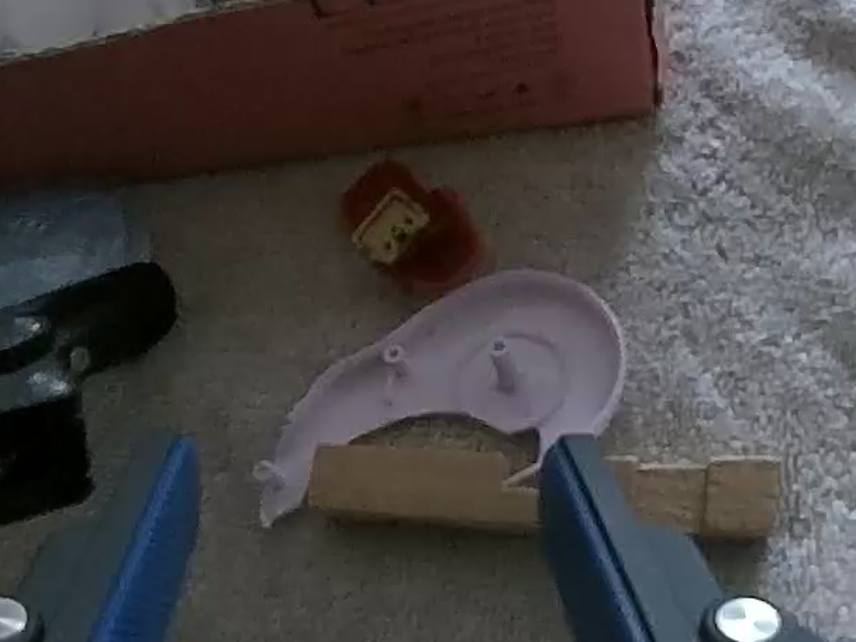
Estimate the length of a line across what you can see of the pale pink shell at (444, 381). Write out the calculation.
Physical size: about 6.3 cm
Endpoints: (285, 424), (622, 335)
Apparent size = sqrt((622 - 285)^2 + (424 - 335)^2) = 349 px
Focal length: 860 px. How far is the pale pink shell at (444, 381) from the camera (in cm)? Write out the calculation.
Distance from the camera = focal length * physical size / apparent size = 860 * 6.3 / 349 = 15.5 cm
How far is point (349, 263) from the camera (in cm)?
17.8
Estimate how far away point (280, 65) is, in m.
0.174
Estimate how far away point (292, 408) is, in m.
0.162
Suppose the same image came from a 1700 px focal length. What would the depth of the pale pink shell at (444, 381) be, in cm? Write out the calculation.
Distance from the camera = focal length * physical size / apparent size = 1700 * 6.3 / 349 = 30.7 cm
